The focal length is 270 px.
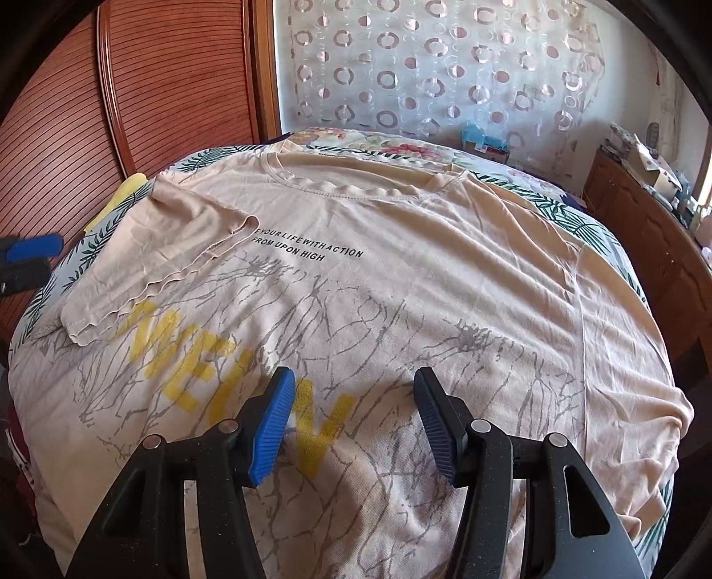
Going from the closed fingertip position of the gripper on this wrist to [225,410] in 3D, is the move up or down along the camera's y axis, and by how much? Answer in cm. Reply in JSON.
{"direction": "down", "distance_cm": 2.1}

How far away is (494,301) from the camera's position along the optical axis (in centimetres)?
18.6

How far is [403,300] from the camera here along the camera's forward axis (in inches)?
7.39

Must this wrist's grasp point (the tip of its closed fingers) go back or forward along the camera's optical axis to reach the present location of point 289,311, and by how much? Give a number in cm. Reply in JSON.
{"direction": "forward", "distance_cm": 5.1}

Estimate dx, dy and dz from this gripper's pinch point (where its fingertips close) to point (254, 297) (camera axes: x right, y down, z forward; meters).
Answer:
(-0.072, -0.043, 0.059)

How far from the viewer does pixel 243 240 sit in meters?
0.236

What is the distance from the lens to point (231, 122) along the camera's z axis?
34.67 inches

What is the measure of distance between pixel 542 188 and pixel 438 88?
0.995 meters

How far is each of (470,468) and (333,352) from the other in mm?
108

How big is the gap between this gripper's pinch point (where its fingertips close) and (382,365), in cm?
3.0

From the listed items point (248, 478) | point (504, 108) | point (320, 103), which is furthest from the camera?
point (320, 103)

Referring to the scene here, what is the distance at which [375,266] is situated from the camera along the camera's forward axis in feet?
0.687

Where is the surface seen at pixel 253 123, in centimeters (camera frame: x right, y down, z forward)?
(-45.8, -82.5, 100.0)

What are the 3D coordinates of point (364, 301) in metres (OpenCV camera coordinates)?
(0.007, -0.003, 0.187)

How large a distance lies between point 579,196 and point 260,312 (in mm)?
2251

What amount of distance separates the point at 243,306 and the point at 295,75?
2184 millimetres

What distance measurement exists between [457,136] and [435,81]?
421mm

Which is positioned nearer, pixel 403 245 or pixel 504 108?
pixel 403 245

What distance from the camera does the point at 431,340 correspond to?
0.167 metres

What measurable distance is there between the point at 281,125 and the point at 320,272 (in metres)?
2.264

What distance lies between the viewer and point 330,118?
1728 mm

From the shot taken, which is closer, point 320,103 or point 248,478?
point 248,478

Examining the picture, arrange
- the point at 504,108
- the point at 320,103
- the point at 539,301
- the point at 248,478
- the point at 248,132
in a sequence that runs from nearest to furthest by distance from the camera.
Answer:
the point at 248,478, the point at 539,301, the point at 248,132, the point at 504,108, the point at 320,103

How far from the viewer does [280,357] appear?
0.157 m

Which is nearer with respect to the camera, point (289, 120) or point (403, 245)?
point (403, 245)

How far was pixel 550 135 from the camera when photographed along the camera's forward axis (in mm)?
1220

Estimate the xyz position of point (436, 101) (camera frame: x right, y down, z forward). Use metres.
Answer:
(0.540, -1.348, 1.409)
